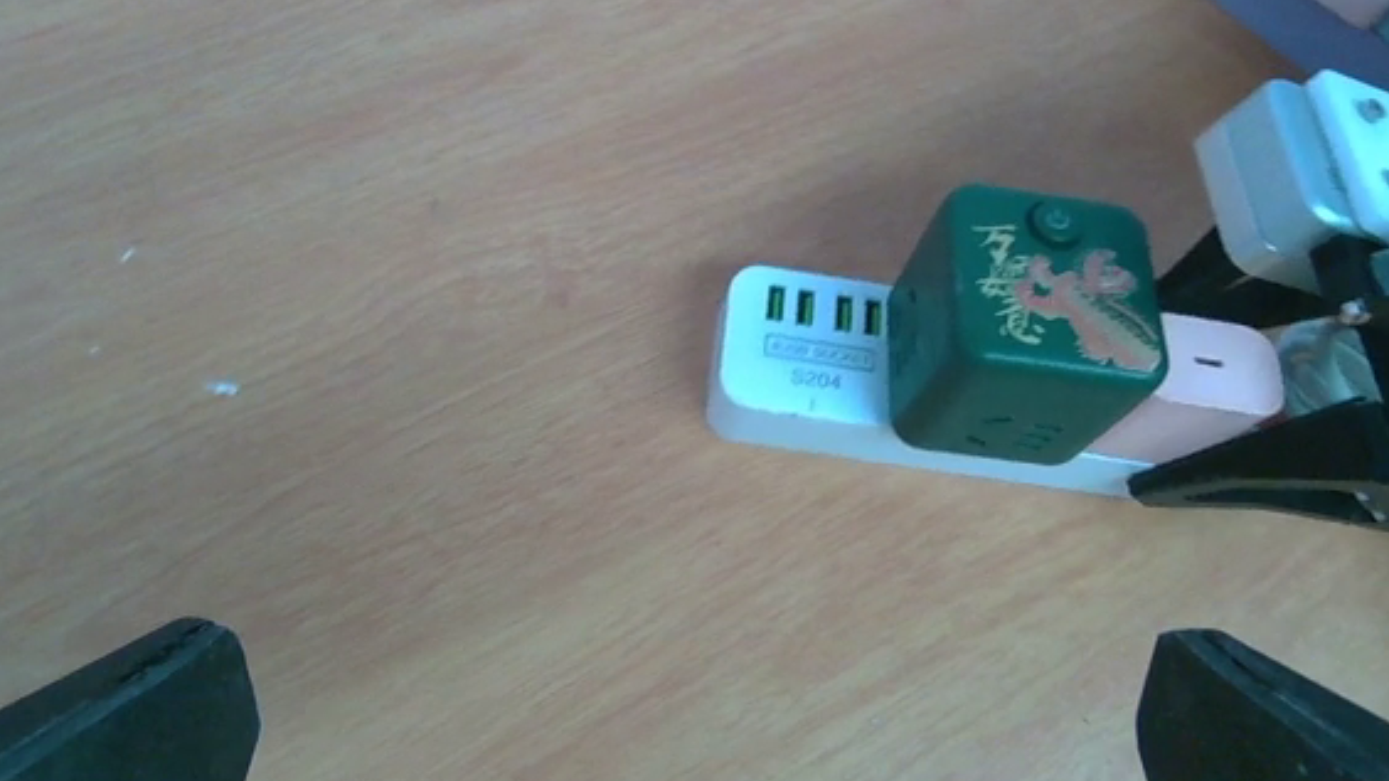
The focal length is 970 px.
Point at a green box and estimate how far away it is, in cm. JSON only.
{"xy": [1025, 301], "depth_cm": 23.9}
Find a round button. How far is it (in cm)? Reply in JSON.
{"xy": [1052, 222], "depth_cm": 24.8}
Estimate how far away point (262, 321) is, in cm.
31.2
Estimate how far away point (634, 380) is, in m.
0.32
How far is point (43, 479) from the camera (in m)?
0.28
